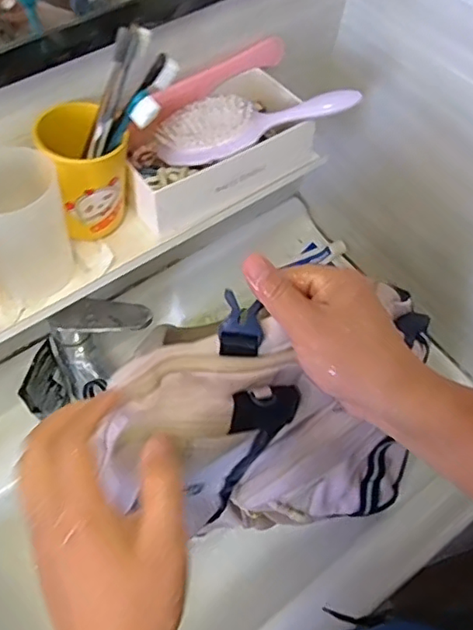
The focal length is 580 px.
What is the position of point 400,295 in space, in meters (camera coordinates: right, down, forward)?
(0.163, -0.019, 0.590)

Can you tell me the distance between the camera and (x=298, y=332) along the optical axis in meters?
0.39

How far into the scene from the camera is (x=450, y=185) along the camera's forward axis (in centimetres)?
64.9

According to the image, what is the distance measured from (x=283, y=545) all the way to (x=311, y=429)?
397 mm

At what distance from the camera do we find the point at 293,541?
797 millimetres

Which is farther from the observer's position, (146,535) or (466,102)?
(466,102)

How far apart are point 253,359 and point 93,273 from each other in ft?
0.61

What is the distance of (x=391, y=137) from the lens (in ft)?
2.22

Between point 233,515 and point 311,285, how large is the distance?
14.89 inches

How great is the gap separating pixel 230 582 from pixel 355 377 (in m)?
0.53

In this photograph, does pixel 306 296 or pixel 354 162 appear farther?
pixel 354 162

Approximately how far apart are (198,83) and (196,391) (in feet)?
1.04

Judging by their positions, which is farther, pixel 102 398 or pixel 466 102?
pixel 466 102

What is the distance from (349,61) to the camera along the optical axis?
666 mm

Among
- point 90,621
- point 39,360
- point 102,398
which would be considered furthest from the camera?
point 39,360

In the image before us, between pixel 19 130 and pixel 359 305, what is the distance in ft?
1.08

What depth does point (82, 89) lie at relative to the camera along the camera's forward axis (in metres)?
0.50

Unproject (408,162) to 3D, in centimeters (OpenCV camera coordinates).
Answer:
(19.7, -17.5, 67.9)

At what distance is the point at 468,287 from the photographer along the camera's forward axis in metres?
0.71

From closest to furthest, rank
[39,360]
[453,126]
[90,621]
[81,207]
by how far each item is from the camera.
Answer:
[90,621]
[81,207]
[453,126]
[39,360]

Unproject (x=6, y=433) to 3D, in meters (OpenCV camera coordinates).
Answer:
(-0.293, 0.152, 0.728)

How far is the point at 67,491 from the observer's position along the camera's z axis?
0.32 metres

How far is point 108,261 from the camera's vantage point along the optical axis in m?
0.51
